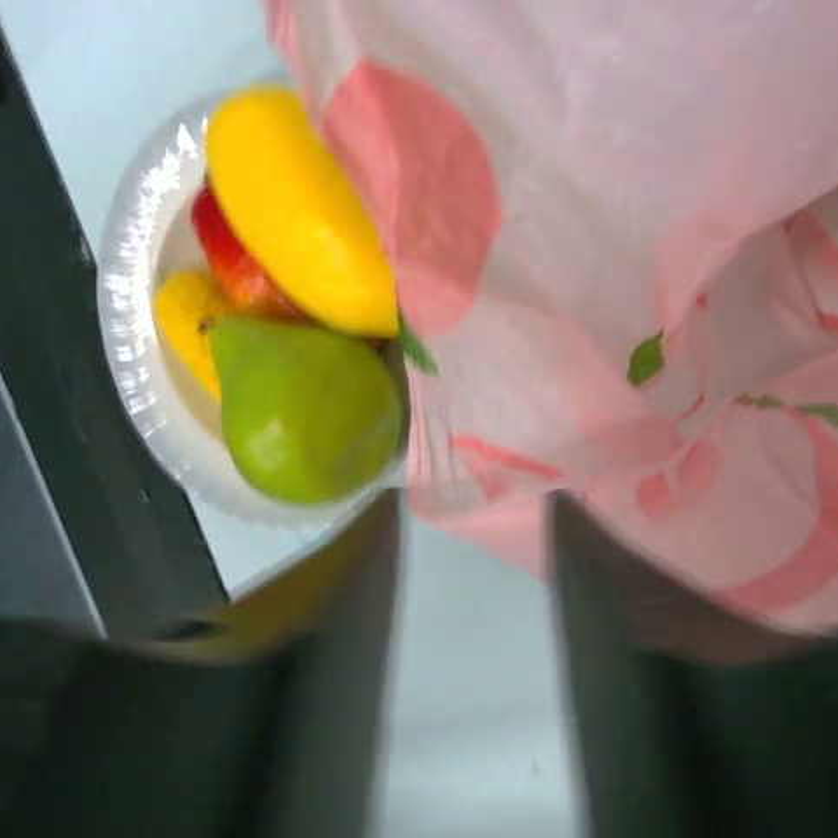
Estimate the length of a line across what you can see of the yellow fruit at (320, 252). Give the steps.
Real span ≈ 10.4 cm
Opposite edges: (227, 101), (372, 336)
Span in pixels = sqrt((372 - 227)^2 + (336 - 101)^2) = 276 px
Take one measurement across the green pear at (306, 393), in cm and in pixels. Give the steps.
Real span ≈ 6.9 cm
Opposite edges: (306, 325), (306, 503)
Span in pixels = 503 - 325 = 178 px
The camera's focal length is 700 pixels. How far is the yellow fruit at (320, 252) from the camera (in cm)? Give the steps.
Depth = focal length * real span / span in pixels = 700 * 10.4 / 276 = 26.4 cm
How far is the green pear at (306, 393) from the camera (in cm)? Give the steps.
Depth = focal length * real span / span in pixels = 700 * 6.9 / 178 = 27.1 cm
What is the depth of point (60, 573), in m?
0.49
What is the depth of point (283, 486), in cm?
25.9
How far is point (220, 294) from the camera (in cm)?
33.3
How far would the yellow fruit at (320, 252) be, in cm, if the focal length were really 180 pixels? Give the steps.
Depth = focal length * real span / span in pixels = 180 * 10.4 / 276 = 6.8 cm
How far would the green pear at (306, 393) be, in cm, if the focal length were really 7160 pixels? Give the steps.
Depth = focal length * real span / span in pixels = 7160 * 6.9 / 178 = 277.6 cm
